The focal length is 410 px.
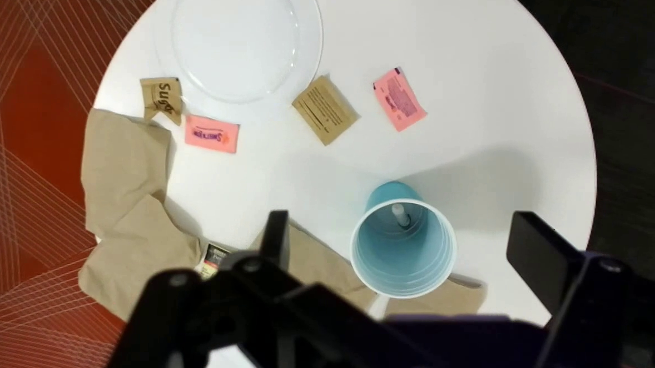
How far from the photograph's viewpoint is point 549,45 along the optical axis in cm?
42.0

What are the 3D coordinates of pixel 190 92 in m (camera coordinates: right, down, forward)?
(-0.153, -0.103, 0.455)

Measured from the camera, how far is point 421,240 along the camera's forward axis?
429 millimetres

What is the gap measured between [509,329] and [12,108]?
94.1 cm

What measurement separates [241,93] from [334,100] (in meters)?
0.10

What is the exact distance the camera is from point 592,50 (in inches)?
42.61

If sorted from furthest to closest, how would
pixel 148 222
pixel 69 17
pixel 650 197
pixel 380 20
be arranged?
pixel 650 197 > pixel 69 17 > pixel 148 222 > pixel 380 20

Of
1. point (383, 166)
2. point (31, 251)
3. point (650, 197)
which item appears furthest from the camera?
point (650, 197)

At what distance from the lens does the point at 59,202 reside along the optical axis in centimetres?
81.1

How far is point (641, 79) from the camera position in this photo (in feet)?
3.59

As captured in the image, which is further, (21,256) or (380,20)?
(21,256)

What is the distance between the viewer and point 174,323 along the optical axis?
9.1 cm

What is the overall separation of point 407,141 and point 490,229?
0.14 meters

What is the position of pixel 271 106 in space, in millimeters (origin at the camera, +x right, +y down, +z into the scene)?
(-62, -86, 452)

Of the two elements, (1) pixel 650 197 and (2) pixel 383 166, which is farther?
(1) pixel 650 197

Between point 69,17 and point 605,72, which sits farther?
point 605,72

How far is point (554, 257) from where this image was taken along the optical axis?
0.13 metres

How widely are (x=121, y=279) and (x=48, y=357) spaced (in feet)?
2.00

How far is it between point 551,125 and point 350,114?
0.21m

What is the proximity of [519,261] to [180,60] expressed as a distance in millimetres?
408

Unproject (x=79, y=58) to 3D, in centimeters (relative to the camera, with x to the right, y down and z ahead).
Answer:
(-44.7, -22.7, 72.8)

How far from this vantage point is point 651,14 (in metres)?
1.05

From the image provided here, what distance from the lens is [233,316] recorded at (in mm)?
114
